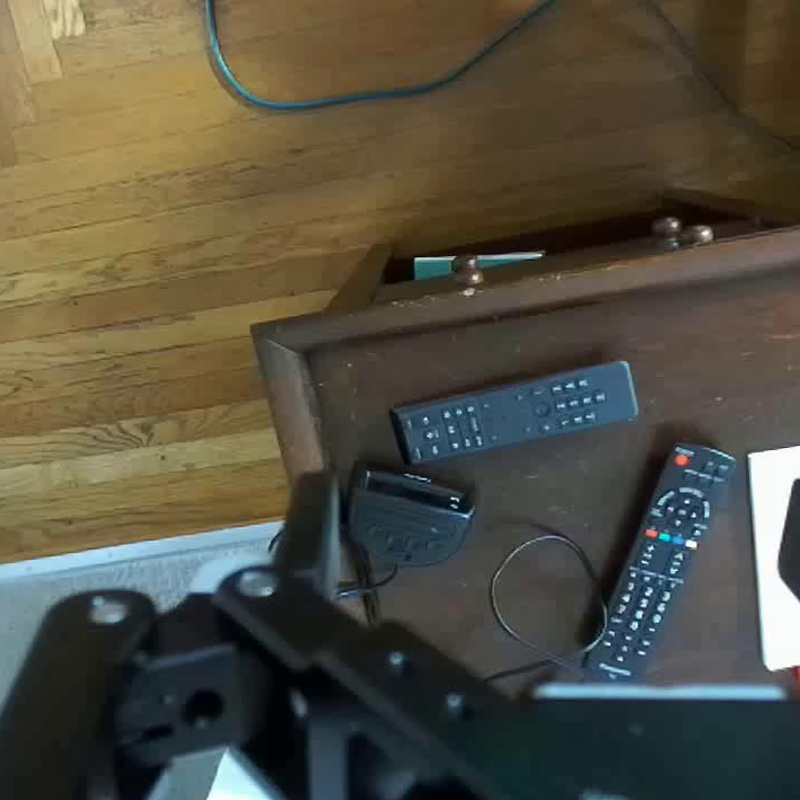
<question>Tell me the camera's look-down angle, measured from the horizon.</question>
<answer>72°</answer>
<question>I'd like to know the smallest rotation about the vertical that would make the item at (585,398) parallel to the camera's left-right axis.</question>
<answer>15°</answer>
